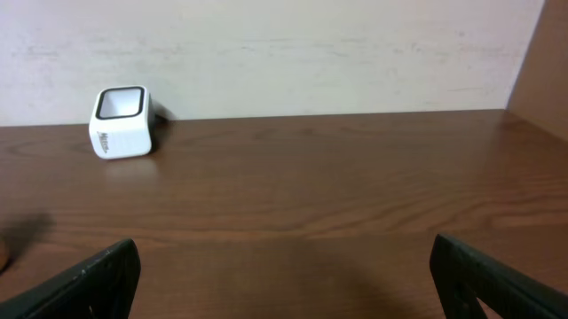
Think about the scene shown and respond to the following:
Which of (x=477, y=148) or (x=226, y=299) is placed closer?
(x=226, y=299)

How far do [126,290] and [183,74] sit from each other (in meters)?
0.536

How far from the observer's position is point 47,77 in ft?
1.798

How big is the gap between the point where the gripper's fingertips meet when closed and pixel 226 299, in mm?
190

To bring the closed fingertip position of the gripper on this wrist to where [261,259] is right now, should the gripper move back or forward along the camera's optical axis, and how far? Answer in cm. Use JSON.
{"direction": "forward", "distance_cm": 19.7}

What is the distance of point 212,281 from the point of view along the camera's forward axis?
270 millimetres

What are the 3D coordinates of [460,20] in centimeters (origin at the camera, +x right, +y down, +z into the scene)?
(33.9, -26.2, 54.1)

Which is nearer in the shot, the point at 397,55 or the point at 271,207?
the point at 271,207

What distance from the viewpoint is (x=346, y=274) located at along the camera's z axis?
274 millimetres

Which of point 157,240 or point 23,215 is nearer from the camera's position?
point 157,240

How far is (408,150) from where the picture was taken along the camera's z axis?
47.9 centimetres

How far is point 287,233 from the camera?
1.054 feet

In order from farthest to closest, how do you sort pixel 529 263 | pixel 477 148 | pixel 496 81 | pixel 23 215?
pixel 496 81 → pixel 477 148 → pixel 23 215 → pixel 529 263

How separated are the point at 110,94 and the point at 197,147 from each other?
17.6 centimetres

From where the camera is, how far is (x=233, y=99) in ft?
1.944

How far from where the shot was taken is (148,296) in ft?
0.844

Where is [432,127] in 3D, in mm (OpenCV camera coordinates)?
(293, -61, 555)

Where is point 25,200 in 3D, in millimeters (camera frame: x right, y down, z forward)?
(-342, 57, 380)

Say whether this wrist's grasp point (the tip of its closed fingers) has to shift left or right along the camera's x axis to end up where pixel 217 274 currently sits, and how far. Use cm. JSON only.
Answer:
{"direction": "left", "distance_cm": 6.1}

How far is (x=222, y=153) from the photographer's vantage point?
0.480 meters

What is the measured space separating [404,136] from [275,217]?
0.313m

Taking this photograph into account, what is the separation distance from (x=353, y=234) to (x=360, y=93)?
368 millimetres

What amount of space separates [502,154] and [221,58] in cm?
51.7

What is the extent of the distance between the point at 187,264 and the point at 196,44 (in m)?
0.409

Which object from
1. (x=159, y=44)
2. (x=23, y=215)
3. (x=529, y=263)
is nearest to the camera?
(x=529, y=263)

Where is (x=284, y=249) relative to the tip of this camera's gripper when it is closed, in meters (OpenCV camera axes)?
(0.003, 0.061, 0.207)

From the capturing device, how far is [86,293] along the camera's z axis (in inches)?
2.73
